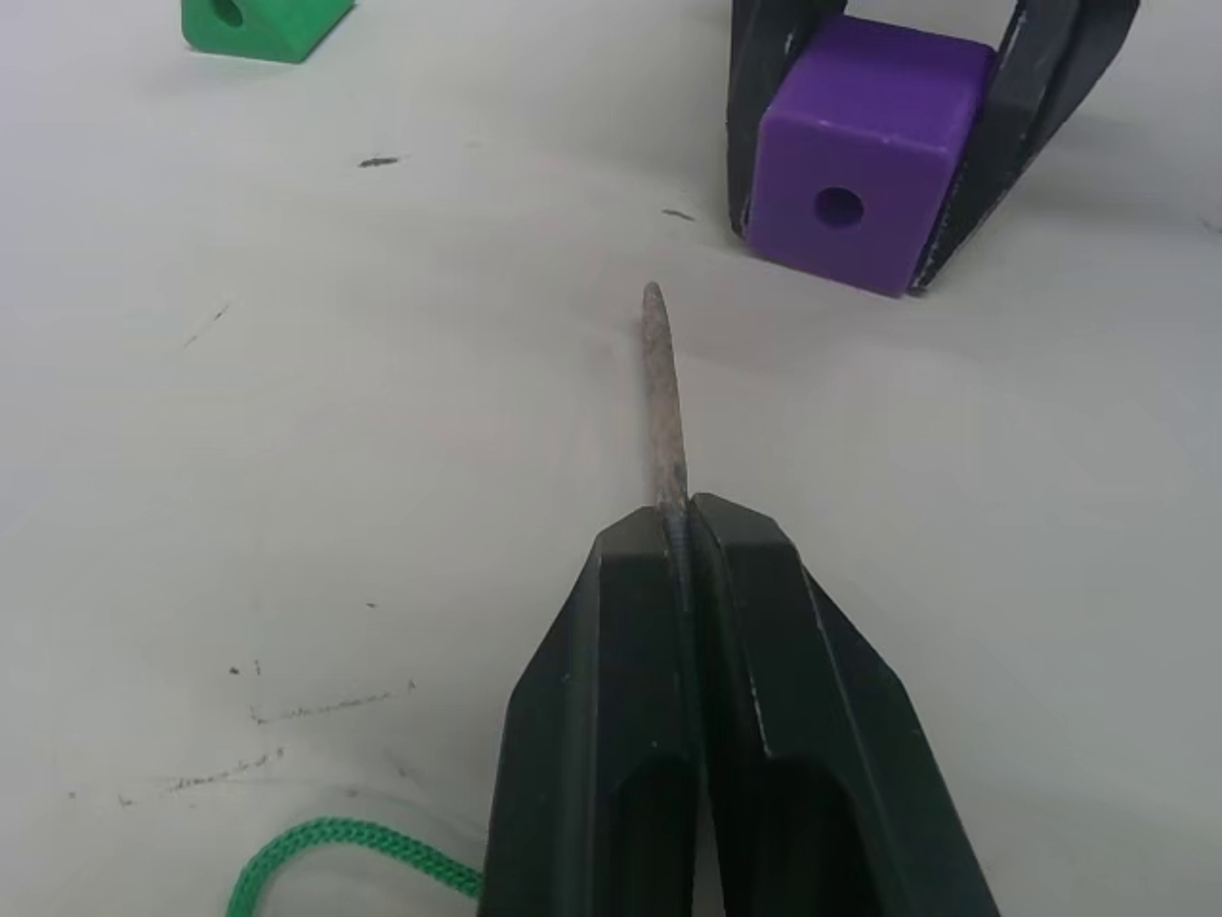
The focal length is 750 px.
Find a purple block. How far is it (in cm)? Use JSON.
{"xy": [867, 123], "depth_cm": 11.3}
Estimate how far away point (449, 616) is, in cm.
10.2
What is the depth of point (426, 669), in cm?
9.9
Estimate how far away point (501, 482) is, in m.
0.113
